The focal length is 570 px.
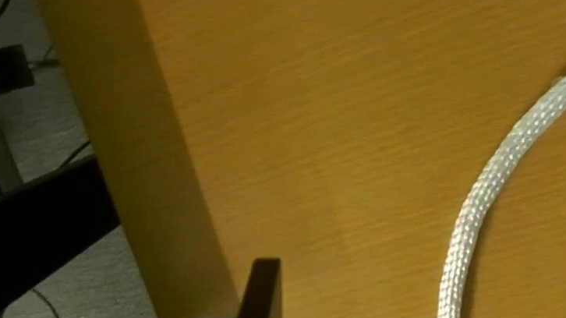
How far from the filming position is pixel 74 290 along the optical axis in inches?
52.60

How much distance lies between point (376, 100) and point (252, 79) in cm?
6.9

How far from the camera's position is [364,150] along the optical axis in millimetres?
321

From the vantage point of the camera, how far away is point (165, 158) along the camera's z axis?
0.348m

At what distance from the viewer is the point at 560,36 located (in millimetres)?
285

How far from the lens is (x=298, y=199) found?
0.337m

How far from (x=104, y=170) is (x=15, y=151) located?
1163 millimetres

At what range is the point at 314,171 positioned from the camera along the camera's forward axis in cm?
33.0

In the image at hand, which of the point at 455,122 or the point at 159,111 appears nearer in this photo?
the point at 455,122

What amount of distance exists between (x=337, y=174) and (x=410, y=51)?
3.11 inches

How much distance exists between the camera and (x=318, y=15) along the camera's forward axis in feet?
1.011

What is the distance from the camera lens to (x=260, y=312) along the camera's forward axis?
0.125 m

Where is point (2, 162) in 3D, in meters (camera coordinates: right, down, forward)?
(-0.643, 0.011, 1.379)

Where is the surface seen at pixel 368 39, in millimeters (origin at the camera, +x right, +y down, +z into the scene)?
(46, -63, 306)

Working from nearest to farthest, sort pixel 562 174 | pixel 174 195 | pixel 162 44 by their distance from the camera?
pixel 562 174 → pixel 162 44 → pixel 174 195

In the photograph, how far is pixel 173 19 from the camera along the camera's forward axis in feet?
1.070

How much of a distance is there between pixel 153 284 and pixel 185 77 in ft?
0.447

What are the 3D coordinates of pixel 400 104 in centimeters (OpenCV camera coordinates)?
(6.4, -3.0, 31.0)

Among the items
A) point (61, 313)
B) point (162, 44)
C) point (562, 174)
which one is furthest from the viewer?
point (61, 313)

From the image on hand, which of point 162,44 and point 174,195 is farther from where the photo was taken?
point 174,195

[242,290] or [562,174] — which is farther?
[242,290]

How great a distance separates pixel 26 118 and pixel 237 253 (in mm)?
1166

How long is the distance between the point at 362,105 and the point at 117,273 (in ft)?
3.681
